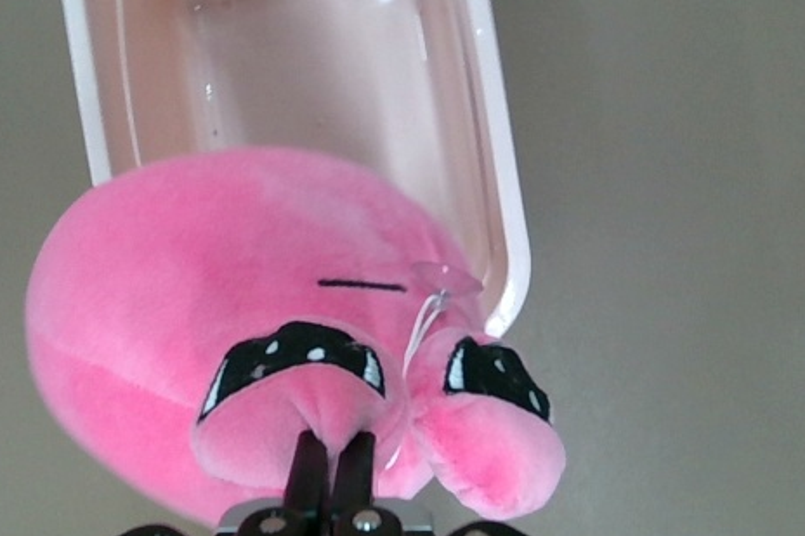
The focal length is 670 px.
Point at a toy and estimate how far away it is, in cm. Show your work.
Location: (228, 300)
Endpoints: (28, 339), (481, 331)
Span in the image = √((481 − 28)² + (339 − 331)²) = 453 px
Actual span ≈ 14.5 cm
Distance from the camera = focal length × actual span ÷ span in the image = 670 × 14.5 ÷ 453 = 21.4 cm
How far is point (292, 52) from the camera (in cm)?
51.0
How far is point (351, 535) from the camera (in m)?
0.114
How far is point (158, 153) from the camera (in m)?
0.440
